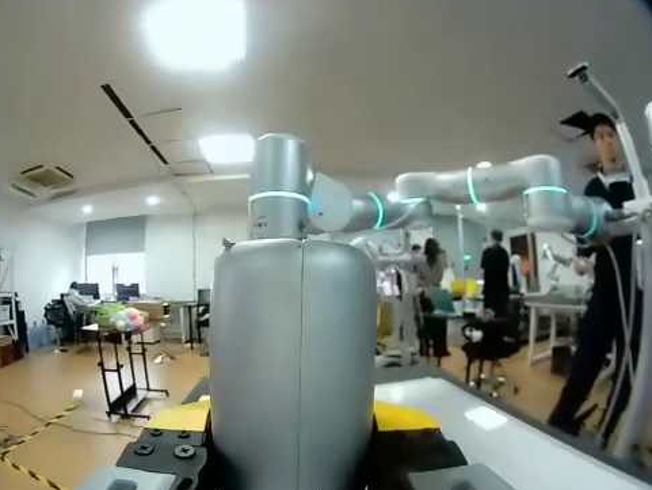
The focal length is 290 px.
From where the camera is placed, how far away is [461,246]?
15.162ft

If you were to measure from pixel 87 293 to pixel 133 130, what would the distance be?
3408mm

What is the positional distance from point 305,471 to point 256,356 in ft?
0.118

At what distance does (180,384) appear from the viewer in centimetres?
242.2

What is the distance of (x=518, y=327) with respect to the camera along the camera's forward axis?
214.6cm

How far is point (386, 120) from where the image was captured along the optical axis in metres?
2.756

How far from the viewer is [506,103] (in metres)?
2.183

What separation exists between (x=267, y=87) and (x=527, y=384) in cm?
356.1

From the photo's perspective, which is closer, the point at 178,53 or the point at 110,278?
the point at 178,53

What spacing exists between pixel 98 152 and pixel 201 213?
237.9 centimetres

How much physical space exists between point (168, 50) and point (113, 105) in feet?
3.007

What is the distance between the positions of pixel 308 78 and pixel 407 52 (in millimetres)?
821

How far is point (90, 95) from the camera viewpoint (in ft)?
5.021

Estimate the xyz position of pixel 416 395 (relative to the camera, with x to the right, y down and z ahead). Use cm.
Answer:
(21.2, 32.8, 55.7)

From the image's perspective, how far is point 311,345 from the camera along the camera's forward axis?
6.9cm

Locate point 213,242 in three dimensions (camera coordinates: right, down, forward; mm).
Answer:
(-1924, -76, 4680)

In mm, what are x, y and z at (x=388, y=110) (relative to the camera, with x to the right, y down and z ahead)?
(634, -1337, 2585)

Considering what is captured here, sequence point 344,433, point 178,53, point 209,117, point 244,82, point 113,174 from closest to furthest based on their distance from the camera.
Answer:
point 344,433
point 178,53
point 244,82
point 209,117
point 113,174

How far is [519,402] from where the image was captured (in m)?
1.718

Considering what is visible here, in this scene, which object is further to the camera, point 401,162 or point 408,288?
point 401,162

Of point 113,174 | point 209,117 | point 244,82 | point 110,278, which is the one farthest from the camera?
point 110,278

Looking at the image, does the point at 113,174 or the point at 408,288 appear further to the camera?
the point at 113,174

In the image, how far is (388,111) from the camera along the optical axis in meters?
2.598
